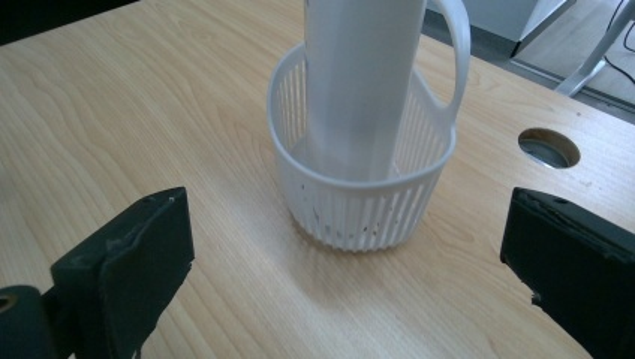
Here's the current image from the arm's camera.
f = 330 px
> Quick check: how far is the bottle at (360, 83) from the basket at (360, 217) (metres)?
Approx. 0.080 metres.
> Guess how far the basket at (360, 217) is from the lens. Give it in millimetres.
Approx. 188 millimetres.
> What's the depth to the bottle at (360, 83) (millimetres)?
Approx. 139 millimetres.
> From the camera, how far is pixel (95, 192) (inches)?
Approx. 10.5 inches.
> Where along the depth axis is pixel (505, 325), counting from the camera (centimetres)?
Approx. 19.7 centimetres.
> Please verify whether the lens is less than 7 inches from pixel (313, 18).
Yes.
